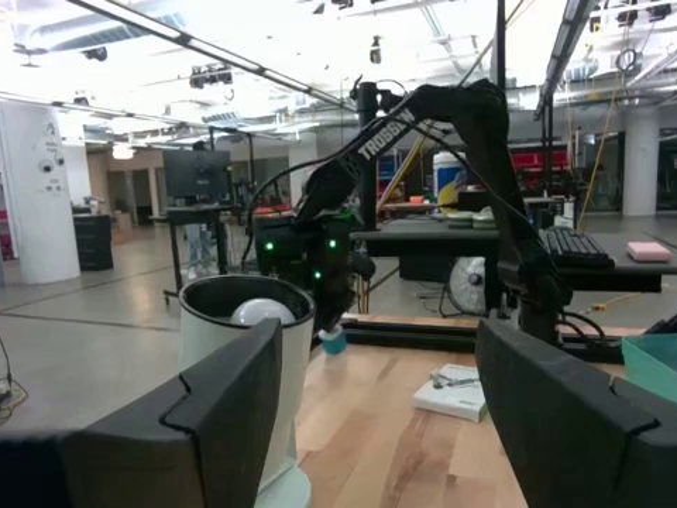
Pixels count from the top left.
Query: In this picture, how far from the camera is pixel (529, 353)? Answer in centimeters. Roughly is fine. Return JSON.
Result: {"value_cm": 8}
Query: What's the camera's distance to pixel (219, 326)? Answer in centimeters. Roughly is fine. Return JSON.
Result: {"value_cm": 34}
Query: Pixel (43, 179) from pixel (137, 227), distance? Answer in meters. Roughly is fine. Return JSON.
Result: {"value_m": 1.26}
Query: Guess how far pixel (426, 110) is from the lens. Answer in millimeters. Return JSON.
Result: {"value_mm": 638}
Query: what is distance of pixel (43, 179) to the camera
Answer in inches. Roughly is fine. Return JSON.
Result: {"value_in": 188}
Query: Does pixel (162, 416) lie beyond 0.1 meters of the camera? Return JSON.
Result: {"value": false}
